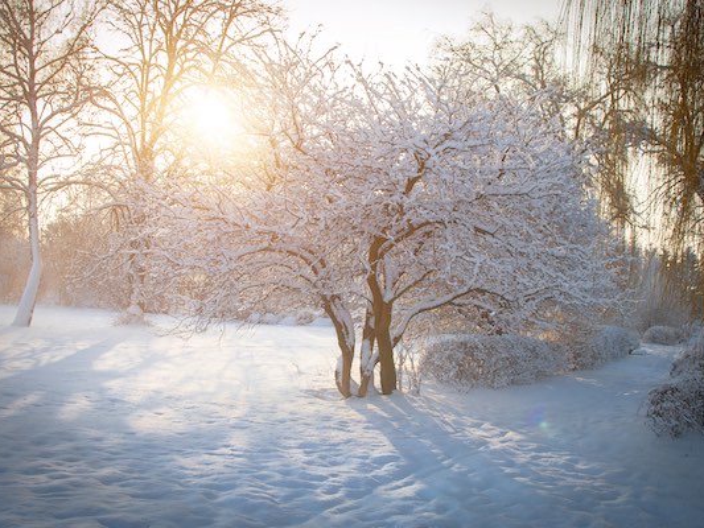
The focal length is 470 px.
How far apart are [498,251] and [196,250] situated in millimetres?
4663

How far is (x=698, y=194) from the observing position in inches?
125

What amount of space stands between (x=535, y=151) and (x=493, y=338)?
14.8 ft

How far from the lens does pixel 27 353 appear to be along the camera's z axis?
11096mm

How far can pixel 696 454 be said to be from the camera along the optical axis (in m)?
5.26

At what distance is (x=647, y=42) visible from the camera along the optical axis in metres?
2.58

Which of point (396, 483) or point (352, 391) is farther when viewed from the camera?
point (352, 391)

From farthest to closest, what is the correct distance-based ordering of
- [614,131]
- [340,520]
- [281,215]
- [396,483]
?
[281,215] > [396,483] > [340,520] > [614,131]

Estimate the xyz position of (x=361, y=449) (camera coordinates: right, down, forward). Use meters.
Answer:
(0.11, 2.20, 5.56)

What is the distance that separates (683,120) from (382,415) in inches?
222

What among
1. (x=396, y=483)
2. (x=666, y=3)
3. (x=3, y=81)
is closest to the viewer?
(x=666, y=3)

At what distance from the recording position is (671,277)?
3.72 meters

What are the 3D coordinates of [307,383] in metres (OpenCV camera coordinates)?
(-0.92, 2.47, 9.75)

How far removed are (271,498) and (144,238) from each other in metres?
6.55

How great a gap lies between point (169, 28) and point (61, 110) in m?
5.09

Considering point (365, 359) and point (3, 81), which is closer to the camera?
point (365, 359)

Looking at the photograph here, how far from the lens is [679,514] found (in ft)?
12.9

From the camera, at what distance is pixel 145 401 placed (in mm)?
7434

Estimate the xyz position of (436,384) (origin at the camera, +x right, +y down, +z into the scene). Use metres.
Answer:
(1.77, 2.52, 9.74)

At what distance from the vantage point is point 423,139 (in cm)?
600

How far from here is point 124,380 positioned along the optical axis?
893cm

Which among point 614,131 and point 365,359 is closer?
point 614,131

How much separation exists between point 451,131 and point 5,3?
51.3ft
